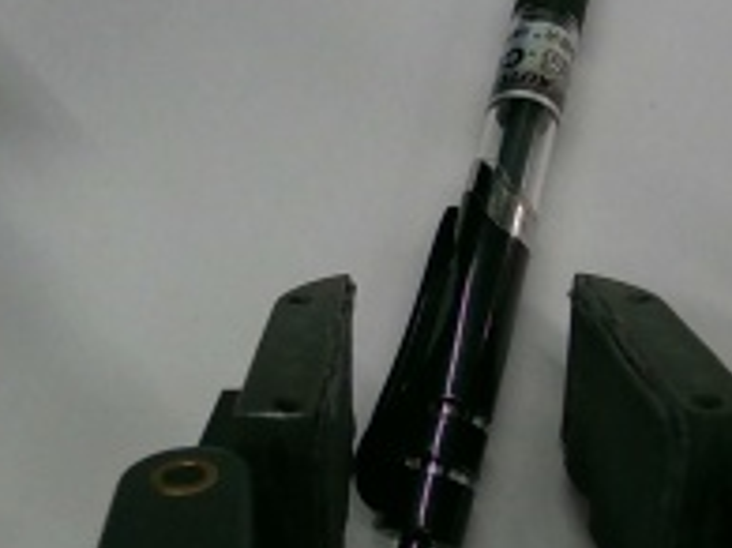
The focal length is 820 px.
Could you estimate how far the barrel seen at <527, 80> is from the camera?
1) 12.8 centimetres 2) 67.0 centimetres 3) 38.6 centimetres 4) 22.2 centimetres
1
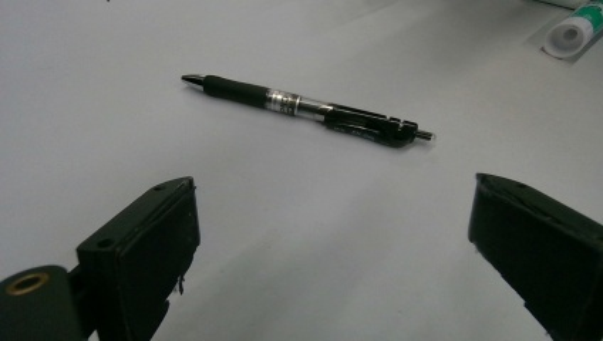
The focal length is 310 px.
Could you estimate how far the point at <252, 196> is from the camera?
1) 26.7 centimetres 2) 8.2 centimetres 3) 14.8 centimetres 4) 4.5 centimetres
3
